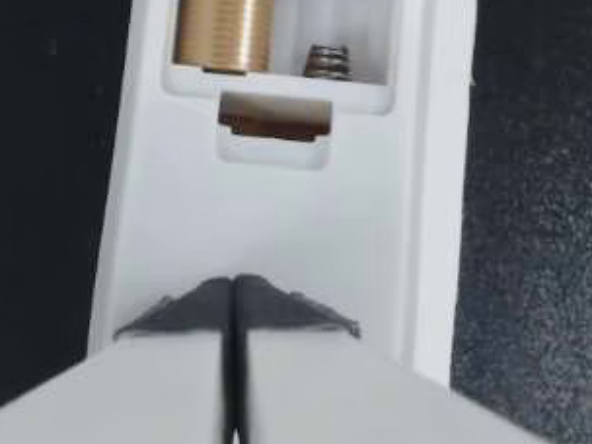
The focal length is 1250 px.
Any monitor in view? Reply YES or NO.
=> NO.
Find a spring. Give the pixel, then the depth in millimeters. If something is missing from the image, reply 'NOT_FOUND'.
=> (324,59), 181 millimetres
